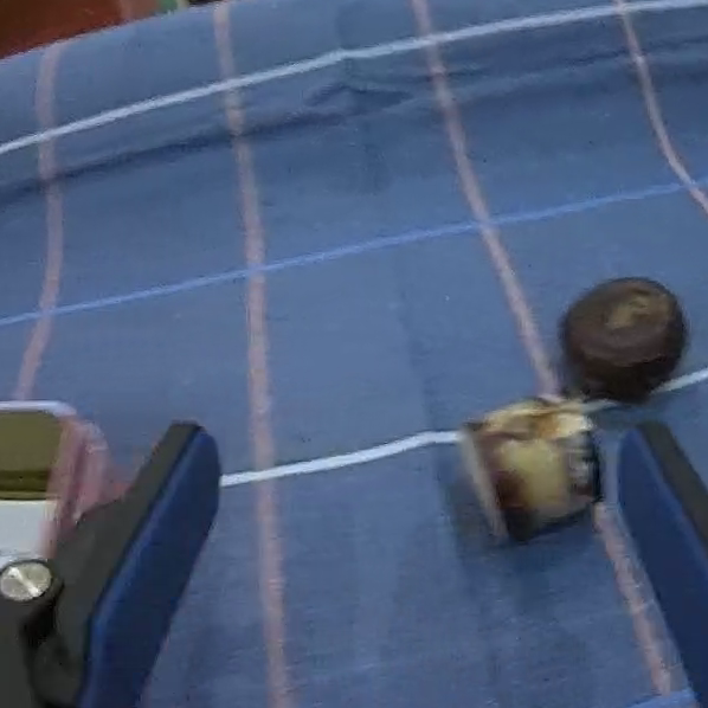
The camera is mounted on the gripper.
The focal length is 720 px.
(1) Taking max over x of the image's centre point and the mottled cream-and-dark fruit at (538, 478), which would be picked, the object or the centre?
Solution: the object
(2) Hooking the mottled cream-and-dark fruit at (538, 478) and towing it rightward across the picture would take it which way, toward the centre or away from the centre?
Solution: away from the centre
